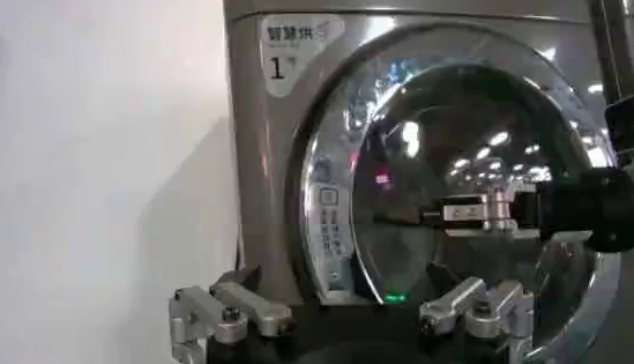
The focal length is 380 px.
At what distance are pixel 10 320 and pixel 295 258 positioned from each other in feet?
3.523

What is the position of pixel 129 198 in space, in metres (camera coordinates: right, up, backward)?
(-0.600, -0.052, -1.242)

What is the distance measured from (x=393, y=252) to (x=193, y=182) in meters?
0.910

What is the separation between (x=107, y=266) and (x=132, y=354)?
0.279m

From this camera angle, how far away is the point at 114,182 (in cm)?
123.8

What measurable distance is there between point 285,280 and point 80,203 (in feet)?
3.211

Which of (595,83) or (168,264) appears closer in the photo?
(595,83)

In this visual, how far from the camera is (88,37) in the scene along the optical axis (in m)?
1.285

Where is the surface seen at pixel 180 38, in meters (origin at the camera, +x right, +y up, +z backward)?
(-0.478, 0.504, -1.355)

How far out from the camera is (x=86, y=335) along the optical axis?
3.792 feet

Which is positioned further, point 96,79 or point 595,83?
point 96,79

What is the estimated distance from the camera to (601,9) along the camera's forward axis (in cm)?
69.6

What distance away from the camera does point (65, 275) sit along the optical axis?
1165mm

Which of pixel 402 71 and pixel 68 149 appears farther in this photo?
pixel 68 149

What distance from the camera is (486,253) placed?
0.590m

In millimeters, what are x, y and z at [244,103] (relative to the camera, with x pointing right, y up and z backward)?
(-102, 111, -542)

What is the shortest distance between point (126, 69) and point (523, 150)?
1.236m

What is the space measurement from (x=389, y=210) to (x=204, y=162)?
2.950 ft

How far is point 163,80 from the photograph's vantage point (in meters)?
1.320

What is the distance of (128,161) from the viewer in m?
1.257

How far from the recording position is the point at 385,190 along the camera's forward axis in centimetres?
57.2
